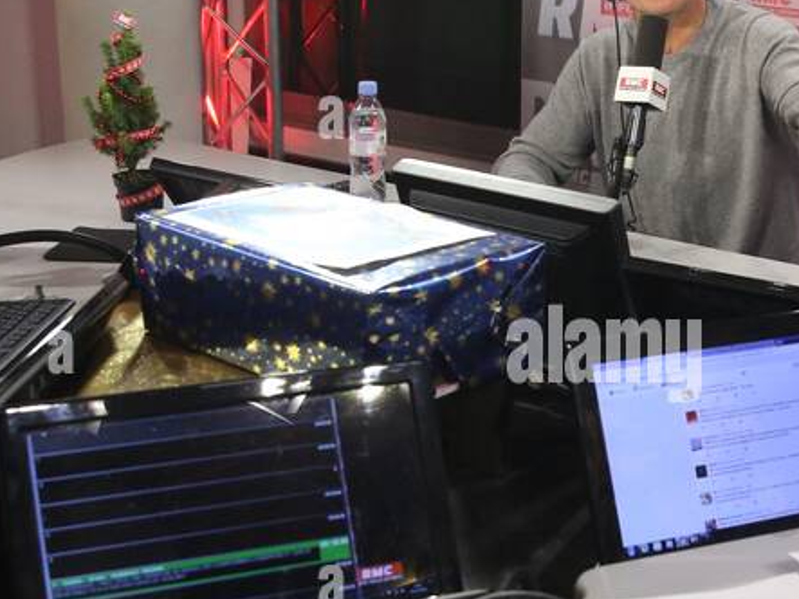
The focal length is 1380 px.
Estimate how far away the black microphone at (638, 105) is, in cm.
275.8
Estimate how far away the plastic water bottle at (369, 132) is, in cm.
297.5
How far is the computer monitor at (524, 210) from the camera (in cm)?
214.1
